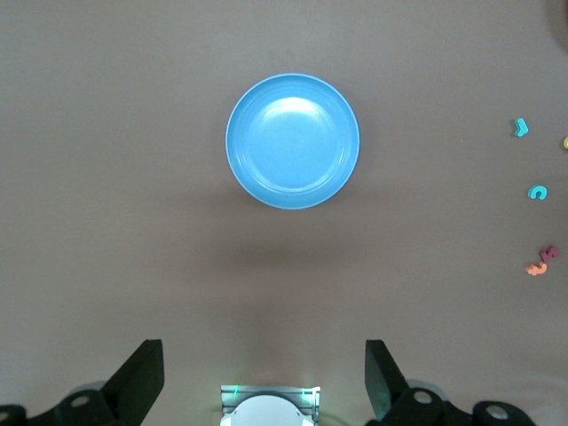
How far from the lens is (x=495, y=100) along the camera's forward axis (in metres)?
0.51

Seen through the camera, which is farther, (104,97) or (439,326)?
(439,326)

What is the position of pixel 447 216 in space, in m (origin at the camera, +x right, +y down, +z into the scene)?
(0.263, -0.001, 0.560)

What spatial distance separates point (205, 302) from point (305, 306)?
179 millimetres

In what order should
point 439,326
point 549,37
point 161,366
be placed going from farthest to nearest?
point 439,326
point 549,37
point 161,366

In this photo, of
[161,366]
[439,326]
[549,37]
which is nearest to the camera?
[161,366]

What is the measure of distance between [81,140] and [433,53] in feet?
1.78

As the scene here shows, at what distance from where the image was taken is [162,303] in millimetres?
615

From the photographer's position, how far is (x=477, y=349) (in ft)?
2.09

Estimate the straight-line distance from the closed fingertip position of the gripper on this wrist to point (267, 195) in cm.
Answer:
38.4

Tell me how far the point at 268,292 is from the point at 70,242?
349 mm

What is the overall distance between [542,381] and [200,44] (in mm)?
849

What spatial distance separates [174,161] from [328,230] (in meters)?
0.27

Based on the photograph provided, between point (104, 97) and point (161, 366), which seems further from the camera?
point (104, 97)

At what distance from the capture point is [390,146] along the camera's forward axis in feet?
1.73

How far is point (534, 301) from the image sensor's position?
0.60 metres

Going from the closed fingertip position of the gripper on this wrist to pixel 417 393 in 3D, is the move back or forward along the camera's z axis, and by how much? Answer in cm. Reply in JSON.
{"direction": "back", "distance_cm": 5.9}

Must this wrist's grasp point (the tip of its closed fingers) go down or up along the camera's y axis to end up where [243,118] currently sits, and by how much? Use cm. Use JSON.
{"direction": "up", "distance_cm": 20.7}

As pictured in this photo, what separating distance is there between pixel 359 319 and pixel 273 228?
9.14 inches

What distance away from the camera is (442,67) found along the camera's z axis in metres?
0.49

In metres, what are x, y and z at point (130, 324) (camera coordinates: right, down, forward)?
(-0.289, 0.198, 0.629)

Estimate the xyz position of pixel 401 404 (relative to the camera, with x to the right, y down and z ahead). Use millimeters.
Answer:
(34, 56, 101)

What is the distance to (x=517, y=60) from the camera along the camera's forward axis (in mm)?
491

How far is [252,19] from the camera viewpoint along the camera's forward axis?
1.571 ft

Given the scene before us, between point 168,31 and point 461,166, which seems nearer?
point 168,31

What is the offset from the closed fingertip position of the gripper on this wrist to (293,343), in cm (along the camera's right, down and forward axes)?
(2.2, 17.2, 47.2)

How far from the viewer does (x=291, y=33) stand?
483 mm
